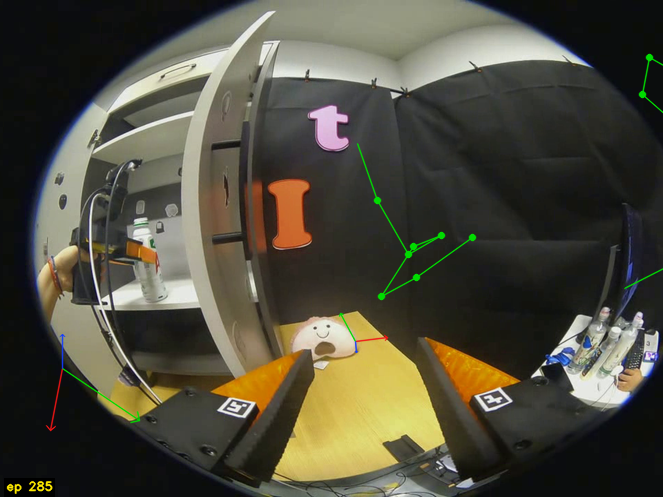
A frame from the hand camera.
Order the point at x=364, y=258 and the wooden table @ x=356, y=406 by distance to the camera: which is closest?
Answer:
the wooden table @ x=356, y=406
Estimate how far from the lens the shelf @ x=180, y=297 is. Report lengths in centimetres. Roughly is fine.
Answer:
40 cm
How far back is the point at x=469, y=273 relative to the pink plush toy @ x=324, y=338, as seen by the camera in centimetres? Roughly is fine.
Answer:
15 cm
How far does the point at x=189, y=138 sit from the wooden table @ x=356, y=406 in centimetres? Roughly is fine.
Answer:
70 cm
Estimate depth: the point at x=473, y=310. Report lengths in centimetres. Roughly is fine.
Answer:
79 cm
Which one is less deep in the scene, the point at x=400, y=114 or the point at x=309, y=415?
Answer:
the point at x=309, y=415
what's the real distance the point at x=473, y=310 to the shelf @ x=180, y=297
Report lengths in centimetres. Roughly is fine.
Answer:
106 cm
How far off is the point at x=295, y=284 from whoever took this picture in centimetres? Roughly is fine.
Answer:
98 cm
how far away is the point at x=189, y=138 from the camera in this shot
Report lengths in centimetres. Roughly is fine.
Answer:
14 cm
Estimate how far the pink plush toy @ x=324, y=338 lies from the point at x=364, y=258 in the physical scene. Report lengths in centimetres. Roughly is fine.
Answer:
51 cm
